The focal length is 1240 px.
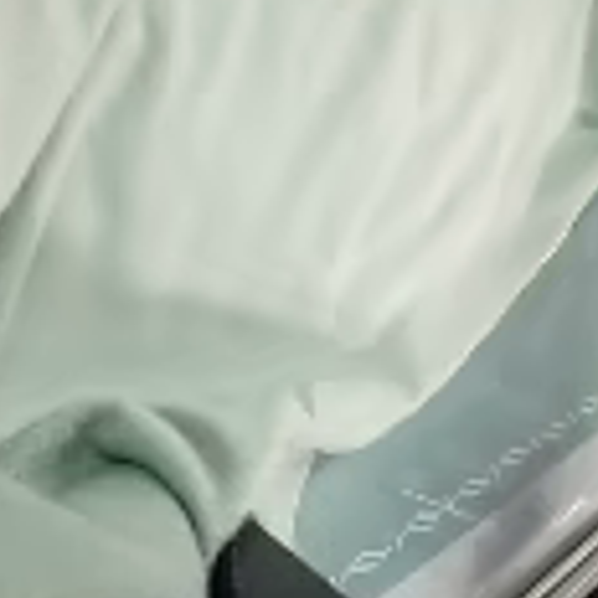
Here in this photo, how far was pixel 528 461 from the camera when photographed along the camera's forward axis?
1.550 ft

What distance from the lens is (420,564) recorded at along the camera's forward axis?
413 millimetres

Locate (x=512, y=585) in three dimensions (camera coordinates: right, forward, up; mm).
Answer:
(85, 495, -114)

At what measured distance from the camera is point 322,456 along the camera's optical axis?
335 millimetres

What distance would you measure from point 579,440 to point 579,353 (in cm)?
4.8

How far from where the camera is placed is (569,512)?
530mm

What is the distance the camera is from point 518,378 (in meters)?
0.440

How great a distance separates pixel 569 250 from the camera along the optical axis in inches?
17.63

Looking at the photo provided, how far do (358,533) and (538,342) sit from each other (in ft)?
0.386

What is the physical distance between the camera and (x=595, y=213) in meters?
0.460

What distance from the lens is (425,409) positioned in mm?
383

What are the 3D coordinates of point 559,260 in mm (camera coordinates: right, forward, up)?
(91, 442, 13)

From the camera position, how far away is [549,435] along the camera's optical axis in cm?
48.5

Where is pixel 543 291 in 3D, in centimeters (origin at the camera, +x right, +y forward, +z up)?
(8.5, 43.8, 0.3)
